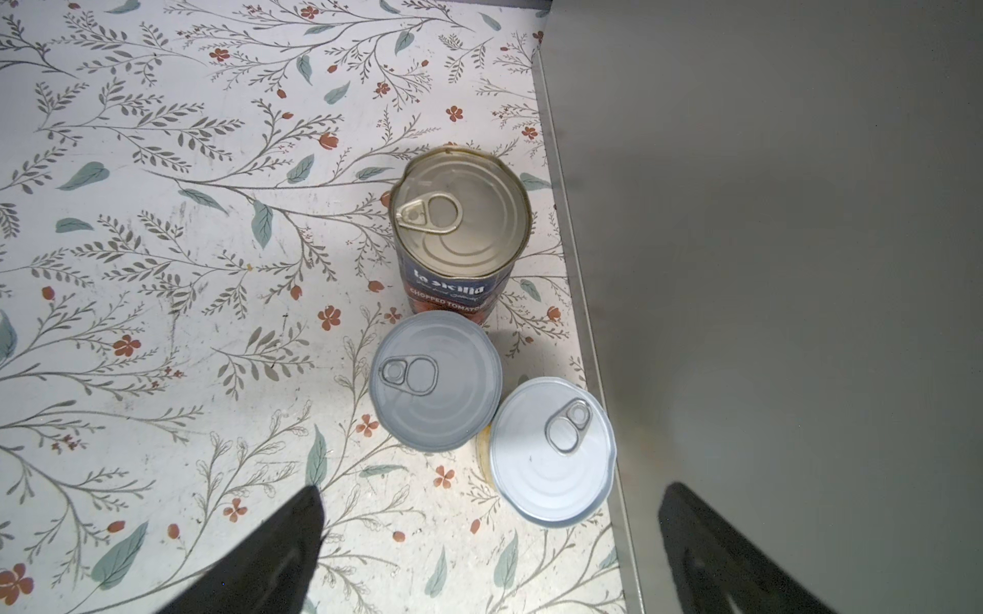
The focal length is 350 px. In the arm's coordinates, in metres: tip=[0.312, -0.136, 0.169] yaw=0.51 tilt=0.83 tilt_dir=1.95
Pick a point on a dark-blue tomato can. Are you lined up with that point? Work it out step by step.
Dark-blue tomato can: pixel (461, 223)
Spot straight below the gripper: (457, 470)
Gap right in the image ~ -0.007 m
Gap up in the image ~ 0.116 m
Image right, in the arm's axes = (cos(yaw), sin(yaw)) = (cos(0.51), sin(0.51)) = (0.873, 0.488)
Image up, in the arm's axes = (-sin(yaw), cos(yaw)) = (-0.488, 0.873)
Move = gap right * image right + gap up * image up = -0.007 * (0.873, 0.488) + 0.116 * (-0.488, 0.873) = (-0.063, 0.098) m
Target = tip + move = (0.312, -0.136) + (-0.063, 0.098) = (0.249, -0.038) m
Distance to move = sqrt((-0.063)**2 + 0.098**2) = 0.117 m
Lined up (within 0.02 m)? 0.117 >= 0.02, so no
